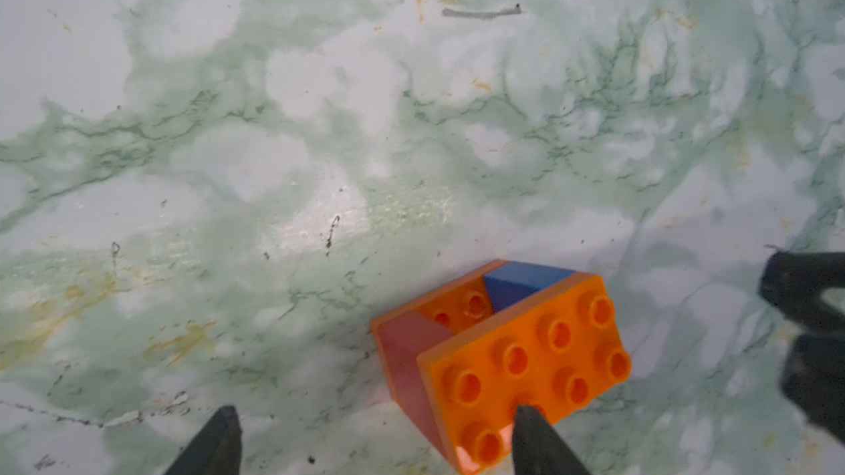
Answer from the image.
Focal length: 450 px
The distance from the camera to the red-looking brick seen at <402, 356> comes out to 5.9 inches.
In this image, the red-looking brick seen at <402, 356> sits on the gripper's right.
